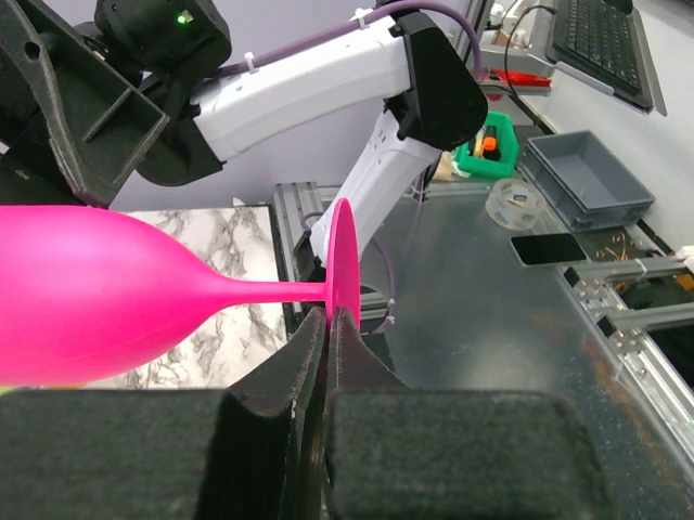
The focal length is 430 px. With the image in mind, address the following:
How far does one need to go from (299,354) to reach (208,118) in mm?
294

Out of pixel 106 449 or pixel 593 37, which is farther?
pixel 593 37

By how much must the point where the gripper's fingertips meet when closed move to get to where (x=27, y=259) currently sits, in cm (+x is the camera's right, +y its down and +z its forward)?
(-11.2, -2.1, 0.6)

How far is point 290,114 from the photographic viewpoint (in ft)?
1.159

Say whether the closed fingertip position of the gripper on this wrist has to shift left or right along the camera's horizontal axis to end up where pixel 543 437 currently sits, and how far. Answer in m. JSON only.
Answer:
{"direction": "right", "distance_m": 0.021}

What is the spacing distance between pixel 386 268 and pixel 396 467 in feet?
2.342

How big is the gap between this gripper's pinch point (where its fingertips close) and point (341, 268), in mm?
22

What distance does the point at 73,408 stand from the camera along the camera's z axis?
1.29 inches

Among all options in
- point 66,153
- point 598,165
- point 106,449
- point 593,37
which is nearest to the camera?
point 106,449

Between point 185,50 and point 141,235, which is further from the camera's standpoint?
point 185,50

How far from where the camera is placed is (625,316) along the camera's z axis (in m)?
0.722

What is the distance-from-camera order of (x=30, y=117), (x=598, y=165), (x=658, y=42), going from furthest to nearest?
(x=598, y=165) > (x=658, y=42) > (x=30, y=117)

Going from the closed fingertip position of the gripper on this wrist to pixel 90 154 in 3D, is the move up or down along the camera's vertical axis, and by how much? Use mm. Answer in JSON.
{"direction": "up", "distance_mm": 73}

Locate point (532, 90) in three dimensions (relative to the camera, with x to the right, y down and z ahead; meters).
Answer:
(0.569, -0.546, 1.314)

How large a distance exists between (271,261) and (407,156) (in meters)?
0.366

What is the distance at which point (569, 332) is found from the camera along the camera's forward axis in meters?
0.710

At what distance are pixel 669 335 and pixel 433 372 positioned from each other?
0.462 metres

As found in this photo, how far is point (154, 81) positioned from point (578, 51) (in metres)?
0.503

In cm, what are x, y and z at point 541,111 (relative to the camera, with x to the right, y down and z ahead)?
(135.8, -109.8, 299.6)

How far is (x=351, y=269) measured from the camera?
17.9 cm

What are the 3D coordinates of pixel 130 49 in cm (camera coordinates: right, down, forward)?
(-15.0, -14.8, 28.7)

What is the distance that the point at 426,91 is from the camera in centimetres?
35.6

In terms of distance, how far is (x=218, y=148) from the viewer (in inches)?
14.10

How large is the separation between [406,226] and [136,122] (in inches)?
24.50

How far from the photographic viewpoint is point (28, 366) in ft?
0.522

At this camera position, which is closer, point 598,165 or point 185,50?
point 185,50

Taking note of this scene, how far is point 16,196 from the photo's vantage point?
0.755 ft
